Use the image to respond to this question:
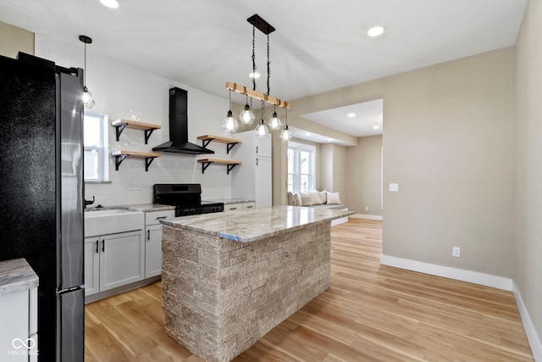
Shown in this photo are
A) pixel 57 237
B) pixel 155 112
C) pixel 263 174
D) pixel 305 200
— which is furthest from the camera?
pixel 305 200

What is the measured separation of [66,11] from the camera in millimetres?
2338

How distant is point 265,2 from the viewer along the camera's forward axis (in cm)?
222

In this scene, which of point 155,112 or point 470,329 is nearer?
point 470,329

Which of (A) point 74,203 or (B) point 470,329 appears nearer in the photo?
(A) point 74,203

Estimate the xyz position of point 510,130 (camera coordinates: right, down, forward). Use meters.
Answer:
(2.64, -0.55, 2.93)

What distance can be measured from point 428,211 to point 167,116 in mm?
3839

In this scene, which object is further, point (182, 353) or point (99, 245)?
point (99, 245)

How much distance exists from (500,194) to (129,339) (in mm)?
3913

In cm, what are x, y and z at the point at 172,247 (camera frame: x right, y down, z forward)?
(-74, 50, 200)

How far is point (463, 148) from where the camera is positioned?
3205 mm

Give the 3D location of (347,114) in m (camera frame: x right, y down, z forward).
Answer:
(1.68, -1.46, 5.81)

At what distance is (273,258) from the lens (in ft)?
7.07

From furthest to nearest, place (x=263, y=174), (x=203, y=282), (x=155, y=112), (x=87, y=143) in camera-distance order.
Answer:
(x=263, y=174)
(x=155, y=112)
(x=87, y=143)
(x=203, y=282)

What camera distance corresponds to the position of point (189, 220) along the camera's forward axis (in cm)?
204

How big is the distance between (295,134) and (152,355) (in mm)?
5668

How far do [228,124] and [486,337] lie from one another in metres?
2.68

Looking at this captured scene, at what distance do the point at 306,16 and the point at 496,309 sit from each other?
3.24 meters

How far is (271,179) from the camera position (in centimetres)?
506

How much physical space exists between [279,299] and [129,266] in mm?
1726

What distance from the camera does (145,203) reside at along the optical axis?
3619mm

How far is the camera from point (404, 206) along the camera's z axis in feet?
12.0

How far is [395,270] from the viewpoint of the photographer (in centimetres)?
354
